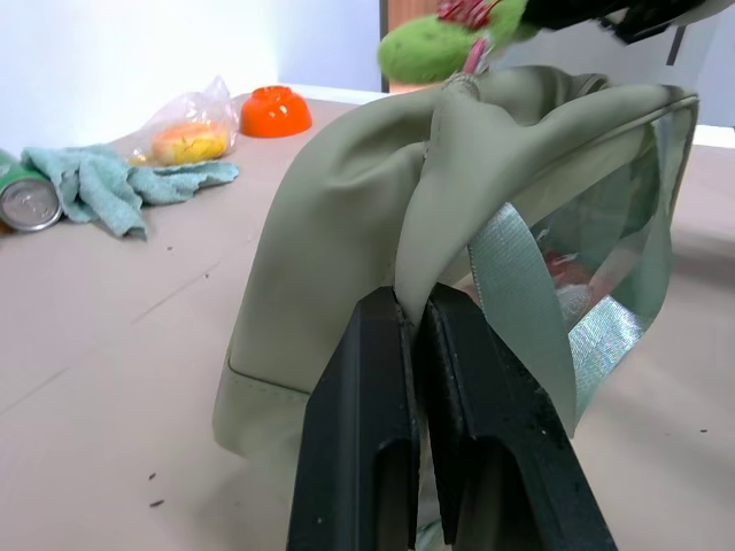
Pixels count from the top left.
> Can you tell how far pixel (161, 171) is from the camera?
approx. 48.9 cm
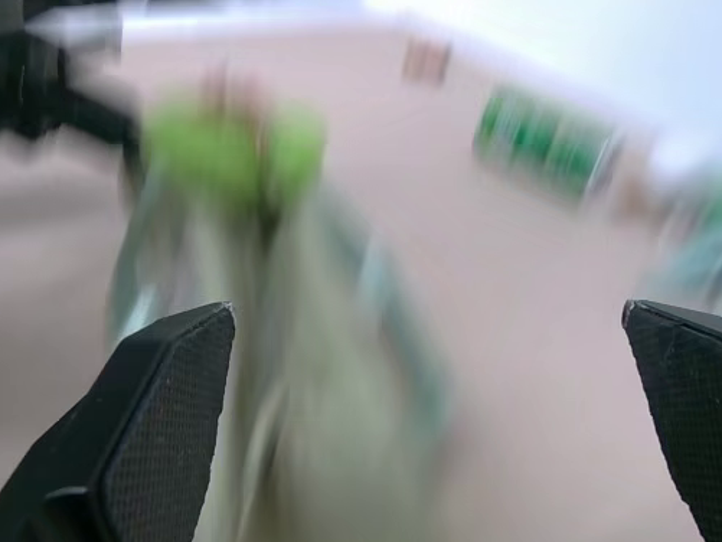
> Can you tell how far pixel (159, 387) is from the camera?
approx. 7.0 cm
